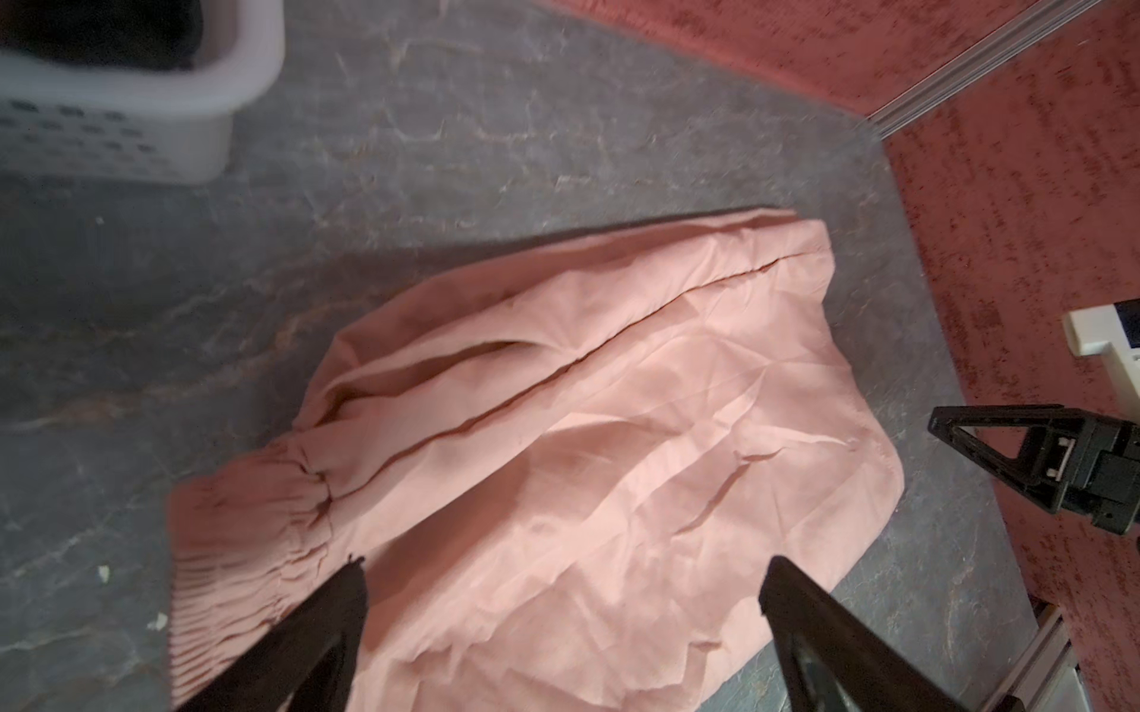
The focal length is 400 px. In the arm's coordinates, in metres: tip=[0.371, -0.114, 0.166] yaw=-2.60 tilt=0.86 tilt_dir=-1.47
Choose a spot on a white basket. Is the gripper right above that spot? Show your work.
White basket: pixel (108, 142)
Where the gripper would land: (457, 533)
Gap right in the picture ≈ -0.148 m
Gap up in the picture ≈ 0.143 m
Picture right, in the arm's axes = (cos(yaw), sin(yaw)) = (cos(-2.60), sin(-2.60)) = (-0.857, -0.516)
Picture up, in the arm's axes = (-sin(yaw), cos(yaw)) = (0.516, -0.857)
Move = gap right × picture right + gap up × picture up = -0.148 × (-0.857, -0.516) + 0.143 × (0.516, -0.857) = (0.201, -0.046) m
Target = tip + move = (0.371, -0.114) + (0.201, -0.046) = (0.572, -0.160) m
Length of the move = √(0.201² + (-0.046)²) = 0.206 m
Lined up (within 0.02 m)? 0.206 ≥ 0.02, so no
